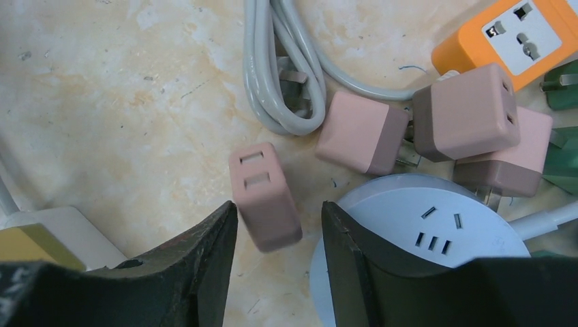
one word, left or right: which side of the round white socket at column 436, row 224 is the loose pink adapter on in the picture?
Left
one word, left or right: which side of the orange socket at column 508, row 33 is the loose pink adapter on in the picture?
Left
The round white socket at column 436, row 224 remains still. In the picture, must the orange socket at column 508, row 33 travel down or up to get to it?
Down
